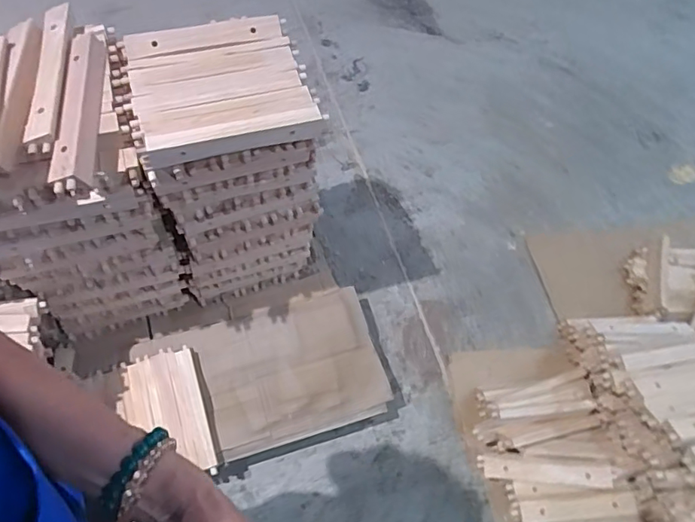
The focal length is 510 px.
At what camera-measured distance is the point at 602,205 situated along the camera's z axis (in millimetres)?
1597

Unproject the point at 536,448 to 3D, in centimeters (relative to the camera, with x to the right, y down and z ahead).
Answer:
(39.5, 39.2, 115.4)

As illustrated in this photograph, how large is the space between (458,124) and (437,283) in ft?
1.96

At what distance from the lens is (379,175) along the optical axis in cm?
154.0

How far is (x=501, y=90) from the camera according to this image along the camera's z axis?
1.79m

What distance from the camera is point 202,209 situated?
846 mm

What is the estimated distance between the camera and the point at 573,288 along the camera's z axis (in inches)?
57.23

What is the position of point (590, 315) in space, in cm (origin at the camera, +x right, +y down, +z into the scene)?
(63.3, 13.8, 140.7)

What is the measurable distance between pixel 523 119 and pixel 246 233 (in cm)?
119.2

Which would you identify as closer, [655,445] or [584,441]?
[655,445]

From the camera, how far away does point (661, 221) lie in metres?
1.59

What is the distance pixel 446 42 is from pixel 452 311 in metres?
1.06

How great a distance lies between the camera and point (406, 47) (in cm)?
180.9

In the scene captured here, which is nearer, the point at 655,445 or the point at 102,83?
the point at 102,83

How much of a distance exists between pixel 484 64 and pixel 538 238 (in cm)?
72.0

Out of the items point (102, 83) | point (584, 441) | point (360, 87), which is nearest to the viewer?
point (102, 83)

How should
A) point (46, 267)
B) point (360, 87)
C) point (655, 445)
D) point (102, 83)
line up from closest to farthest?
point (102, 83), point (46, 267), point (655, 445), point (360, 87)

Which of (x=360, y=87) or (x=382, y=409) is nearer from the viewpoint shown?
(x=382, y=409)

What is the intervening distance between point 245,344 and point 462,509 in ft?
1.93

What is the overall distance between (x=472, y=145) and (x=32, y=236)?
131.2 cm

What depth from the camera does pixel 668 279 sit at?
4.833ft

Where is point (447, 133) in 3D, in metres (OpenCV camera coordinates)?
(0.323, -0.419, 1.652)

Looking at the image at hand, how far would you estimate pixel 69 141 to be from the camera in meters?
0.62
